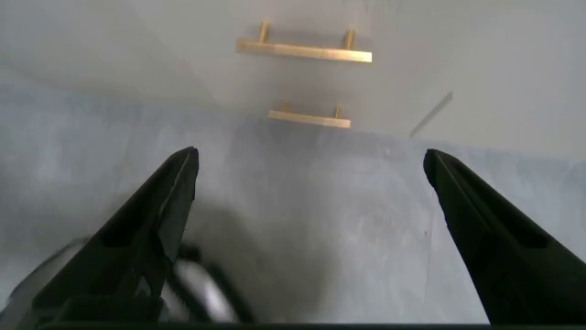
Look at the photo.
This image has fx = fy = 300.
> Can you see whether point (524,57) or point (191,79) is farther from the camera?
point (191,79)
> Can you see whether point (253,264) or point (18,51) is farther from the camera?
point (253,264)
> Can you see whether point (275,183) or point (183,176) is farther from the camera?
point (275,183)
> Where along the depth axis is point (283,126), counting from the camera?
about 75.2 centimetres
> From point (191,79), how far is point (18,51)?
about 28.8 centimetres
> How distant is point (183,176) from point (275,183)?
about 59.7 centimetres
